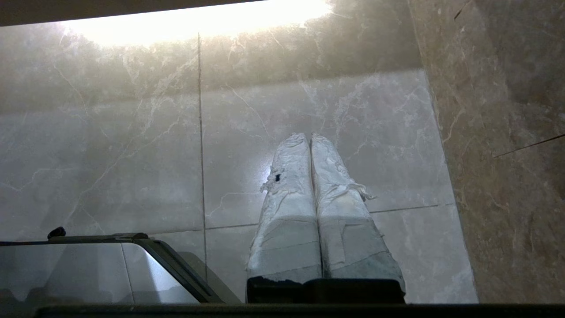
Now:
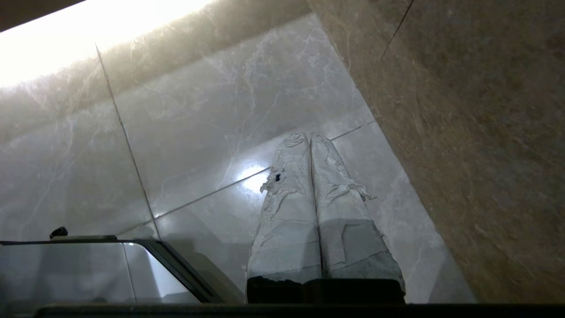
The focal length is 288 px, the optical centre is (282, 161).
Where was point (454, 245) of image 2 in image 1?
[483, 287]
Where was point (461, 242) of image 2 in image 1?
[493, 286]
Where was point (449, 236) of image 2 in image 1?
[479, 277]
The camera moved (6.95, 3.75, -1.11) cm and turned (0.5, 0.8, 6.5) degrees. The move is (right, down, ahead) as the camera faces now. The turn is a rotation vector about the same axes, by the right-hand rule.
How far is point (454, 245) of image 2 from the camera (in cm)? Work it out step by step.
Same point in image 1: (483, 287)
Lens distortion: small
With the camera's turn undone = (483, 287) rotated by (-0.5, -0.8, -6.5) degrees = (491, 266)
Disparity in x = 491 - 454 = 37 px
Pixels from centre = 491 - 282 = 209 px
Depth = (focal length * move right - pixels from centre * move ahead) / disparity = (288 * 6.95 - 209 * (-1.11)) / 37 = (2001.6 - (-231.99)) / 37 = 2233.59 / 37 = 60.4 cm
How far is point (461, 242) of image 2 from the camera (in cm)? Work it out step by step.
Same point in image 1: (493, 286)
Lens distortion: small
With the camera's turn undone = (493, 286) rotated by (-0.5, -0.8, -6.5) degrees = (500, 263)
Disparity in x = 500 - 461 = 39 px
Pixels from centre = 500 - 282 = 218 px
Depth = (focal length * move right - pixels from centre * move ahead) / disparity = (288 * 6.95 - 218 * (-1.11)) / 39 = (2001.6 - (-241.98)) / 39 = 2243.58 / 39 = 57.5 cm
